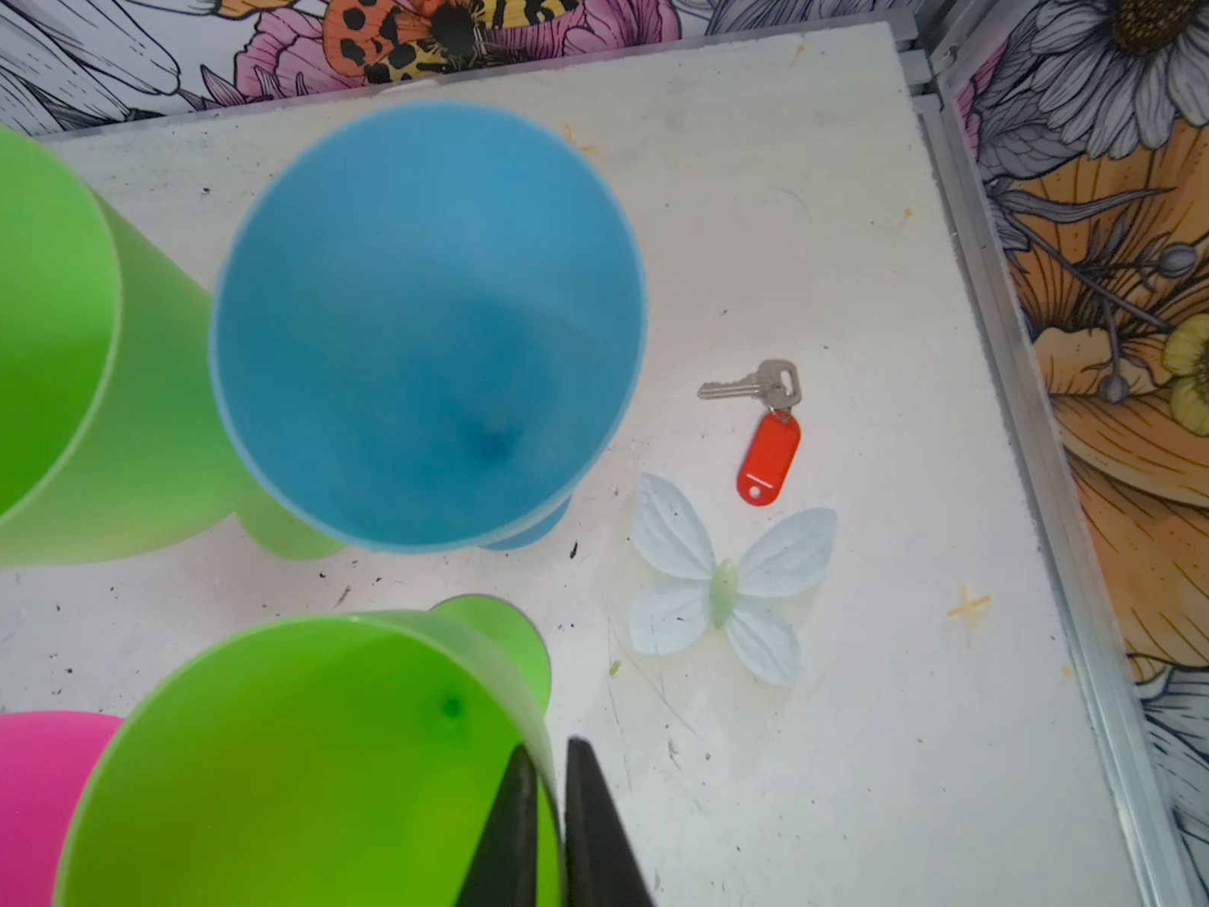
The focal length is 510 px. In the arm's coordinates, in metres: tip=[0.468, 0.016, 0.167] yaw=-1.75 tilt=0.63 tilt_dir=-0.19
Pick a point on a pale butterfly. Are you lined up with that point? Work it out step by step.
Pale butterfly: pixel (712, 593)
Spot straight below the gripper: (554, 764)
Error right in the picture ≈ 0.079 m
Error up in the picture ≈ 0.022 m
Picture right, in the arm's axes = (cos(yaw), sin(yaw)) = (cos(-1.75), sin(-1.75)) = (-0.178, -0.984)
Picture up, in the arm's axes = (-sin(yaw), cos(yaw)) = (0.984, -0.178)
Move = error right · picture right + error up · picture up = 0.079 · (-0.178, -0.984) + 0.022 · (0.984, -0.178) = (0.008, -0.082) m
New position = tip + move = (0.468, 0.016) + (0.008, -0.082) = (0.476, -0.066) m
Distance to move = √(0.008² + (-0.082)²) = 0.082 m
Lined up (within 0.02 m)? 0.082 ≥ 0.02, so no
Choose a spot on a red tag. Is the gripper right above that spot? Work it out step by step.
Red tag: pixel (778, 436)
Spot straight below the gripper: (554, 764)
Error right in the picture ≈ 0.117 m
Error up in the picture ≈ 0.096 m
Picture right, in the arm's axes = (cos(yaw), sin(yaw)) = (cos(-1.75), sin(-1.75)) = (-0.178, -0.984)
Picture up, in the arm's axes = (-sin(yaw), cos(yaw)) = (0.984, -0.178)
Move = error right · picture right + error up · picture up = 0.117 · (-0.178, -0.984) + 0.096 · (0.984, -0.178) = (0.074, -0.132) m
New position = tip + move = (0.468, 0.016) + (0.074, -0.132) = (0.542, -0.116) m
Distance to move = √(0.074² + (-0.132)²) = 0.151 m
Lined up (within 0.02 m)? 0.151 ≥ 0.02, so no
